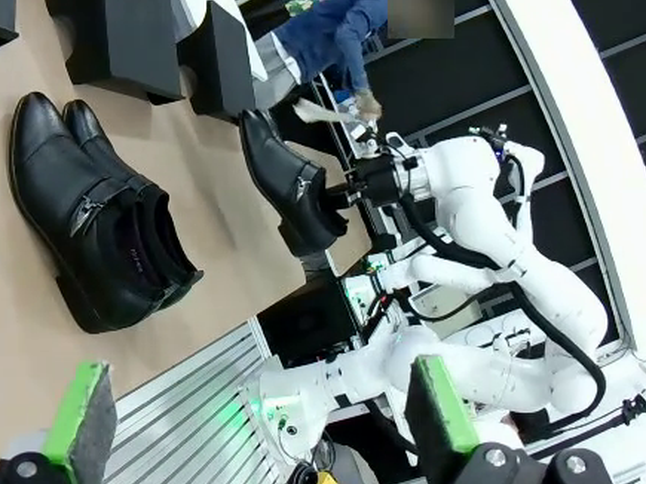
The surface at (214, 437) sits 0.91 m from the camera.
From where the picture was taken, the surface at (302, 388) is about 1.10 m away.
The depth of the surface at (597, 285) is 4.67 m.
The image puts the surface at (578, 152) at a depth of 4.40 m.
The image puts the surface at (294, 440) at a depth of 1.10 m.
